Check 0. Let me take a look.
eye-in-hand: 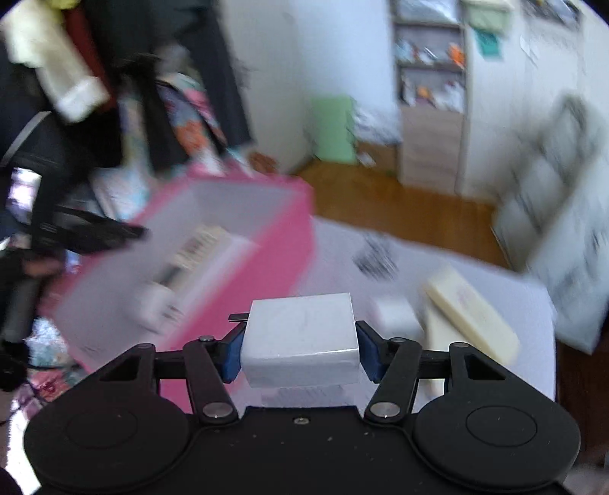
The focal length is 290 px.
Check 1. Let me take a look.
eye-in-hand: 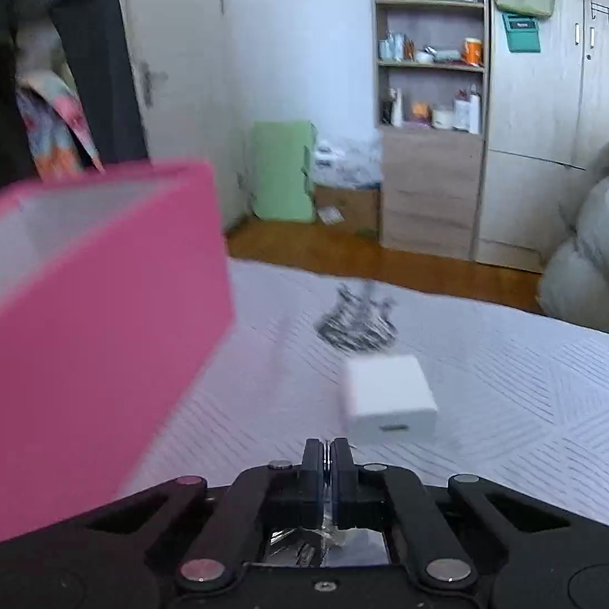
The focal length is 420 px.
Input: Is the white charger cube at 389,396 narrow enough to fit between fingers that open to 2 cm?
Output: No.
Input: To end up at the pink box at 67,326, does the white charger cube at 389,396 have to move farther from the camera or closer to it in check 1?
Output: closer
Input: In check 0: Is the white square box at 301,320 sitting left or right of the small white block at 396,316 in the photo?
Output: left
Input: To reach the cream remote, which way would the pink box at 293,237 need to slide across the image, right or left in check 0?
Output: right
